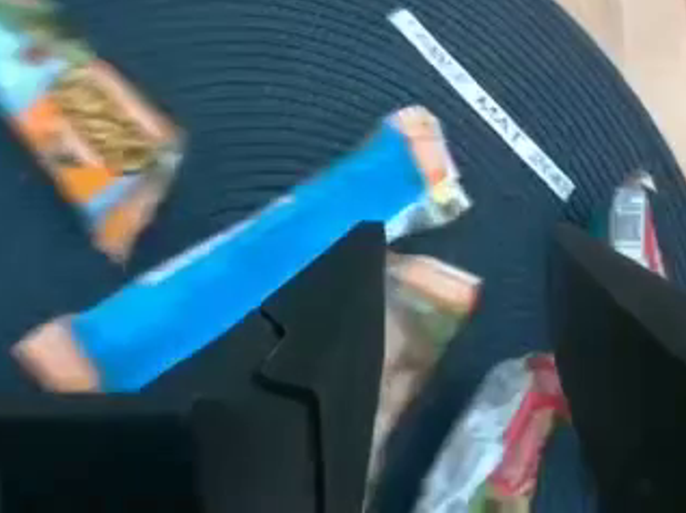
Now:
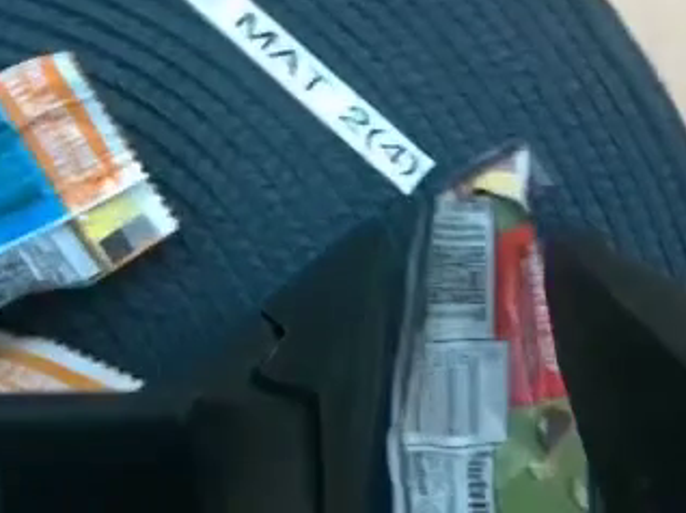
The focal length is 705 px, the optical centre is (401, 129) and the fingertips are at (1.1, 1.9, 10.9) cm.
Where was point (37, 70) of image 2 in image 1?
[414, 112]
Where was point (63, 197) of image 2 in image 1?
[428, 180]
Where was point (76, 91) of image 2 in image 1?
[432, 126]
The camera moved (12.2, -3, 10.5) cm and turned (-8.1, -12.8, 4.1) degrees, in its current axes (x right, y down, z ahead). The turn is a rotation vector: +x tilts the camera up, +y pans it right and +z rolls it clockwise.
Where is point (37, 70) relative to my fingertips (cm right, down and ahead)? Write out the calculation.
Same point in image 1: (414, 112)
Lens distortion: small
Without the rotation = (414, 112) rotated by (8.1, 12.8, -4.1) degrees = (571, 2)
Disparity in x = 571 - 37 = 534 px
Pixels from centre = 571 - 401 = 170 px
Depth = (focal length · move right - pixels from centre · move ahead) / disparity = (705 · 12.2 - 170 · 10.5) / 534 = (8601 - 1785) / 534 = 6816 / 534 = 12.8 cm
Right of the camera = (x - centre x) · depth / focal length = (37 - 401) · 12.8 / 705 = -6.6 cm
Down from the camera = (y - centre y) · depth / focal length = (70 - 129) · 12.8 / 705 = -1.1 cm
From the fingertips = (right, down, depth) - fingertips = (-6.6, -1.1, 12.8) - (1.1, 1.9, 10.9) = (-7.7, -3.0, 1.9) cm
Would closing now pinch that exact spot? no
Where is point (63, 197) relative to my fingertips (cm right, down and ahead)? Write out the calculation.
Same point in image 1: (428, 180)
Lens distortion: small
Without the rotation = (428, 180) rotated by (8.1, 12.8, -4.1) degrees = (590, 72)
Disparity in x = 590 - 63 = 527 px
Pixels from centre = 590 - 401 = 189 px
Depth = (focal length · move right - pixels from centre · move ahead) / disparity = (705 · 12.2 - 189 · 10.5) / 527 = (8601 - 1984.5) / 527 = 6616.5 / 527 = 12.6 cm
Right of the camera = (x - centre x) · depth / focal length = (63 - 401) · 12.6 / 705 = -6.0 cm
Down from the camera = (y - centre y) · depth / focal length = (197 - 129) · 12.6 / 705 = 1.2 cm
From the fingertips = (right, down, depth) - fingertips = (-6.0, 1.2, 12.6) - (1.1, 1.9, 10.9) = (-7.1, -0.7, 1.7) cm
Would closing now pinch that exact spot? no
